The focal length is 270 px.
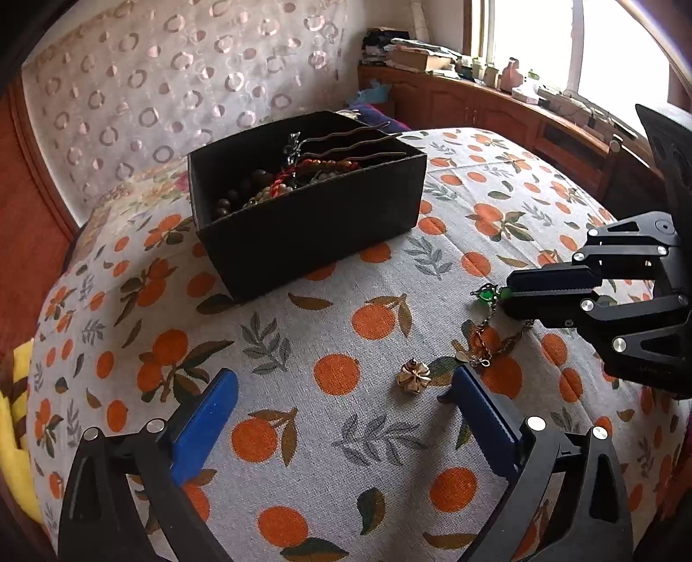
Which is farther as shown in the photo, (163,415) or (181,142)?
(181,142)

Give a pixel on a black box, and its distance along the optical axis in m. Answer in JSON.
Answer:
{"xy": [312, 225], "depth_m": 0.129}

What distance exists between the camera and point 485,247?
0.17 meters

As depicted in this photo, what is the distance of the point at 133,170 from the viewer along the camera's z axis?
1.31 metres

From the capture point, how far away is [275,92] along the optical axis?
1.48 meters

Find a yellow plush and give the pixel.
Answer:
[8,432]

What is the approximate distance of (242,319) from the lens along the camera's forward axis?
13.9 cm

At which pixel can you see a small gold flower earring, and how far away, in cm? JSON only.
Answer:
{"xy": [414, 377], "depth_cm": 11.1}

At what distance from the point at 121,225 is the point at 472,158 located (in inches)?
40.29

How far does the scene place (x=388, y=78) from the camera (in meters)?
1.40

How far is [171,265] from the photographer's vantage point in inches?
6.67

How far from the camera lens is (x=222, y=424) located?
87 mm

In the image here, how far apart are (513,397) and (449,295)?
0.221ft

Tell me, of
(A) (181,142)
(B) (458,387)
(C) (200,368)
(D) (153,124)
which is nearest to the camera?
(B) (458,387)

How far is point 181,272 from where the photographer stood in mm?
164

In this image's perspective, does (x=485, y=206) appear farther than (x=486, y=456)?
Yes

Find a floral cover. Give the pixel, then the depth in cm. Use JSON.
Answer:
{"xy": [130, 194], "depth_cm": 79.1}

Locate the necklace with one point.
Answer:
(487, 296)

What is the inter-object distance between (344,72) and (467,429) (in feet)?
7.58

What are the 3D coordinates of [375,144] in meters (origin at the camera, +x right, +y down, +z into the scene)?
(0.020, -0.099, 0.154)

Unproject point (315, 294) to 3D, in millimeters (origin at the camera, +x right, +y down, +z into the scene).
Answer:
(-17, 0, 148)

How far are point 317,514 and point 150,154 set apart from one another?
7.036ft
